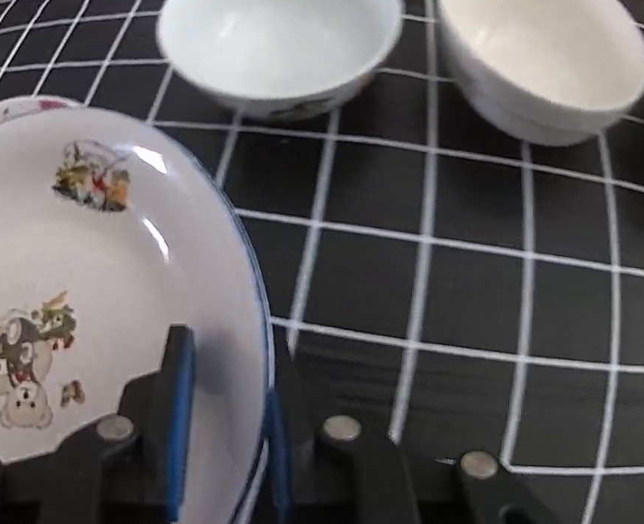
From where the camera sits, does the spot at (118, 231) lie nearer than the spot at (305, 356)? Yes
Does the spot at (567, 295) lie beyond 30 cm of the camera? No
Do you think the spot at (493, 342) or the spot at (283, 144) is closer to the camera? The spot at (493, 342), I think.
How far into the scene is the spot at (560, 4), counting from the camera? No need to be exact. Looks like 19 cm.
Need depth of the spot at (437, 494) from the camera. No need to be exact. Depth: 7 cm.
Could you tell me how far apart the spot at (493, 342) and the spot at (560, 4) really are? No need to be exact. My estimate is 18 cm.
